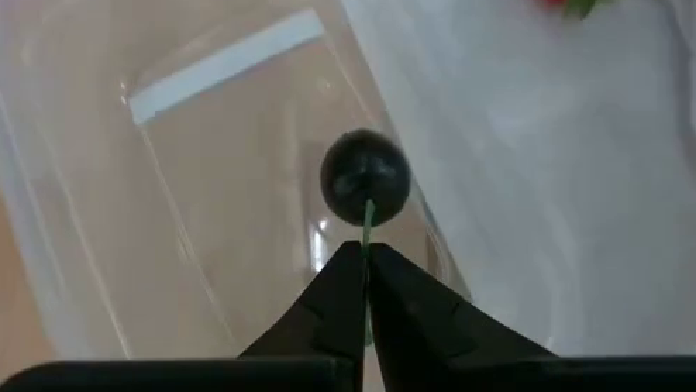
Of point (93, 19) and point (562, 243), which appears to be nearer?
point (562, 243)

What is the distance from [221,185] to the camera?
17.0 centimetres

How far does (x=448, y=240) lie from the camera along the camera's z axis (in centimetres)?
15.5

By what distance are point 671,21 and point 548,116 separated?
0.166 ft

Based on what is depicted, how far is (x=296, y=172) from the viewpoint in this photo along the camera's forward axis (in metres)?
0.17

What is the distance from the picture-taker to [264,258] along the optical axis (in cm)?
16.4

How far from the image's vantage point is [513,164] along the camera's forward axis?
156mm

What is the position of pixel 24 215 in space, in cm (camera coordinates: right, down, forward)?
(-13.0, 0.8, 17.8)

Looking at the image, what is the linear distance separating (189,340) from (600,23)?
0.597 feet

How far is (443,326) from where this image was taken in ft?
0.22

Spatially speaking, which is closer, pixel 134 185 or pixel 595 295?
pixel 595 295

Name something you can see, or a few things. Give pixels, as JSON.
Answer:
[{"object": "clear rounded rectangular plastic tupperware", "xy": [69, 143]}]

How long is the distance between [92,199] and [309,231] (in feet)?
0.29

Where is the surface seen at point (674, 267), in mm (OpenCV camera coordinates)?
(101, 22, 144)

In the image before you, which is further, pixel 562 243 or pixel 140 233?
pixel 140 233

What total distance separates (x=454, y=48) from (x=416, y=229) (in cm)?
6.6

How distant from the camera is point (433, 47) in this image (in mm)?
165

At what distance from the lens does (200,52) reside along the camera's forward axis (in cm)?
17.7
